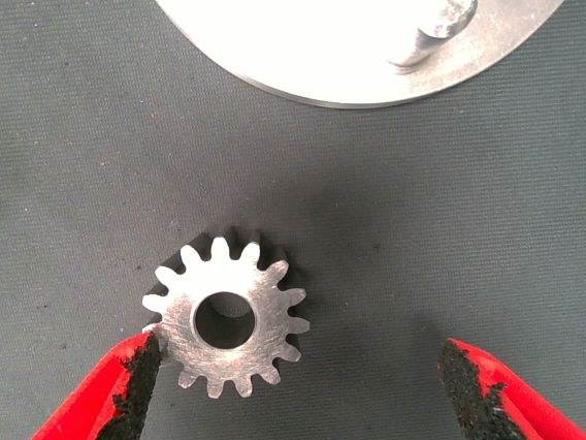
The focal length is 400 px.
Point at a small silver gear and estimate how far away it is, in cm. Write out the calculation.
Location: (222, 274)
Edge pixels: (183, 248), (272, 383)
Span in the image = sqrt((272 - 183)^2 + (383 - 248)^2) = 162 px
Real span ≈ 3.9 cm
Distance from the camera = focal length * real span / span in the image = 400 * 3.9 / 162 = 9.6 cm
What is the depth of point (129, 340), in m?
0.090
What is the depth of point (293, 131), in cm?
11.3
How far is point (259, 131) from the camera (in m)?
0.113
